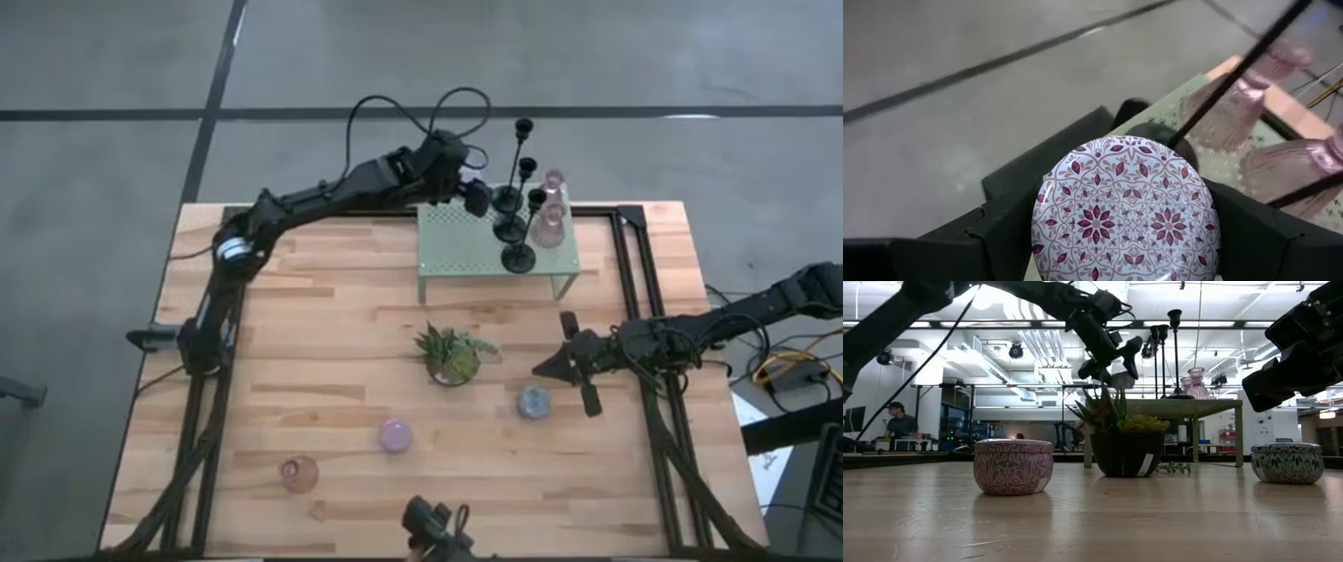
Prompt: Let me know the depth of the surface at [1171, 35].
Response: 206.9 centimeters

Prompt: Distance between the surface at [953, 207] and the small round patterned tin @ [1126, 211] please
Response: 113.3 centimeters

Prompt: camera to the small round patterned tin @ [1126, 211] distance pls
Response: 8.0 centimeters

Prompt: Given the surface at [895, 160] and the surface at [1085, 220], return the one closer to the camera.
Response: the surface at [1085, 220]

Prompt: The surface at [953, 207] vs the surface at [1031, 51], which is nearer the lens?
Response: the surface at [953, 207]

